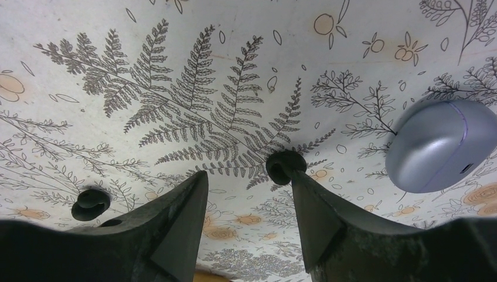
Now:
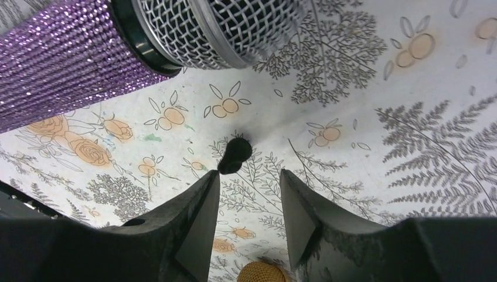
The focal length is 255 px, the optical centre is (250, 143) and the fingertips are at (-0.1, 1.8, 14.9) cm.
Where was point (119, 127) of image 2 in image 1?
out of view
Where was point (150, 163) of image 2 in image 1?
out of view
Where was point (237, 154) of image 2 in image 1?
out of view
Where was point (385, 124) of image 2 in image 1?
[67, 67]
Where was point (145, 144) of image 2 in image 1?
out of view
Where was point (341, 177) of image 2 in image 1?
[78, 139]
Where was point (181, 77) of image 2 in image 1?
out of view
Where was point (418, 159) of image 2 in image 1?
[145, 111]
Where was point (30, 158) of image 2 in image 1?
out of view
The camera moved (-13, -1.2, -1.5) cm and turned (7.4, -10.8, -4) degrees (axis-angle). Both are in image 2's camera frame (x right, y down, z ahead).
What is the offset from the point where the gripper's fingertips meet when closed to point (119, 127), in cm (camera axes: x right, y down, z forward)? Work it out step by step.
Match in image 1: out of view, so can't triangulate
Depth by eye: about 16.7 cm
Right of the camera = (x - centre x) * depth / focal length = (119 - 250) * 16.7 / 255 = -8.6 cm
Down from the camera = (y - centre y) * depth / focal length = (127 - 143) * 16.7 / 255 = -1.0 cm
Offset = (right, down, depth) - fingertips = (-8.6, -1.0, 16.7) - (-0.1, 1.8, 14.9) = (-8.5, -2.8, 1.8) cm
Would closing now pinch that exact spot? no
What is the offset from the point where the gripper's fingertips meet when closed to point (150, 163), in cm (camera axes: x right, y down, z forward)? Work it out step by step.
Match in image 1: out of view, so can't triangulate
Depth by eye: about 18.6 cm
Right of the camera = (x - centre x) * depth / focal length = (150 - 250) * 18.6 / 255 = -7.3 cm
Down from the camera = (y - centre y) * depth / focal length = (163 - 143) * 18.6 / 255 = 1.5 cm
Offset = (right, down, depth) - fingertips = (-7.3, 1.5, 18.6) - (-0.1, 1.8, 14.9) = (-7.2, -0.3, 3.7) cm
Would closing now pinch that exact spot? no
